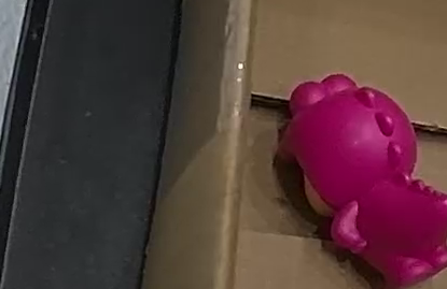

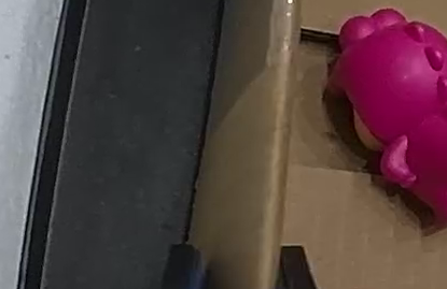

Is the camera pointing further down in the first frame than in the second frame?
no
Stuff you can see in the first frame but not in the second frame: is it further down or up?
up
